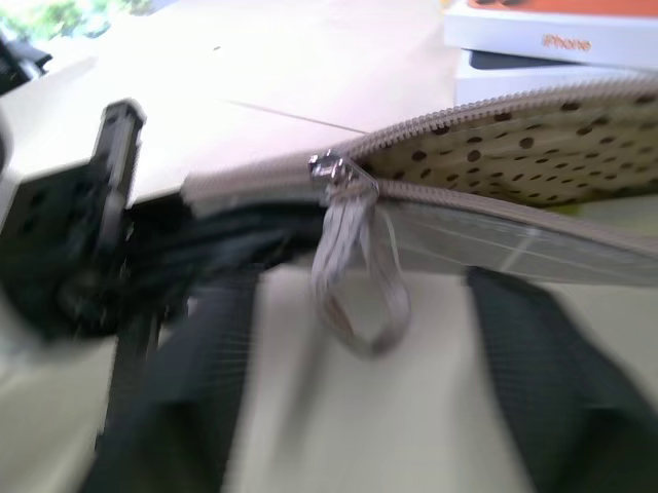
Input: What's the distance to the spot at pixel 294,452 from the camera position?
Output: Around 15.9 cm
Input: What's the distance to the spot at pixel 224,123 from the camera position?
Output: Around 35.2 cm
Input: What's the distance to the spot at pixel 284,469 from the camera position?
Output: Around 15.5 cm
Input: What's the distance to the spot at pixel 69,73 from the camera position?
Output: Around 53.3 cm
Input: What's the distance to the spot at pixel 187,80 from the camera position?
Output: Around 43.0 cm
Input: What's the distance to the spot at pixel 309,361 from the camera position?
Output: Around 18.1 cm
